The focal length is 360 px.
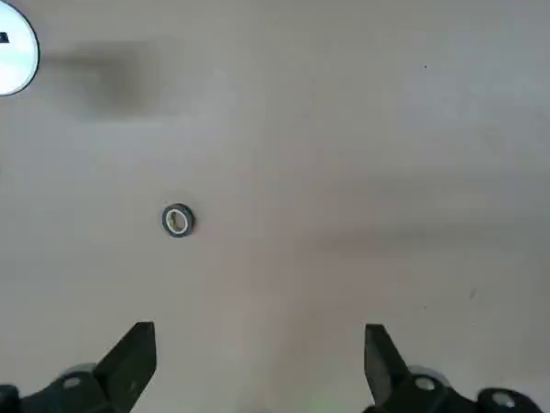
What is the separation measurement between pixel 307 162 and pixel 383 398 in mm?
487

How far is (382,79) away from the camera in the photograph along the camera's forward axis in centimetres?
55.4

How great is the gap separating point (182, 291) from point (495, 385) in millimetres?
604

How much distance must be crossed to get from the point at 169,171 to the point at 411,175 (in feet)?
1.301

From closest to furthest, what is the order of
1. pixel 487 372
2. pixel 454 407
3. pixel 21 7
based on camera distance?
1. pixel 454 407
2. pixel 21 7
3. pixel 487 372

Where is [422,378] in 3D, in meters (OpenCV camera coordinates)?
(0.040, 0.046, 0.093)

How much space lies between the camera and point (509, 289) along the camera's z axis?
2.005 ft

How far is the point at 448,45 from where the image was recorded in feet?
1.780

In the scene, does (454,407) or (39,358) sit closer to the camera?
(454,407)

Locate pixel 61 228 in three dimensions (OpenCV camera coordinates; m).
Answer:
(-0.363, 0.038, 0.607)

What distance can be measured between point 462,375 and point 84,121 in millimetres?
797

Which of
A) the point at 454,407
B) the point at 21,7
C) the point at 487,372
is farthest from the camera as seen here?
the point at 487,372

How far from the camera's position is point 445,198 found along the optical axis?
0.586 metres

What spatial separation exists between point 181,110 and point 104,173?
16.5cm

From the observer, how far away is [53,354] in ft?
2.132

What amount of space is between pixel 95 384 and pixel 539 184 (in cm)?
69.1

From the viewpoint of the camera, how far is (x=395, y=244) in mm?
601

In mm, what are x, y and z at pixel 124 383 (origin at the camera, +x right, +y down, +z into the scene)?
(-49, 57, 113)

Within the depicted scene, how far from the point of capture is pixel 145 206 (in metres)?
0.597

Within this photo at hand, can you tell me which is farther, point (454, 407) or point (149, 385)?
point (149, 385)

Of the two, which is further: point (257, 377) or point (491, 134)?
point (257, 377)

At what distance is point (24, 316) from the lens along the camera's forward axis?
2.091 feet

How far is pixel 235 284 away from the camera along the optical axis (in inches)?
24.31
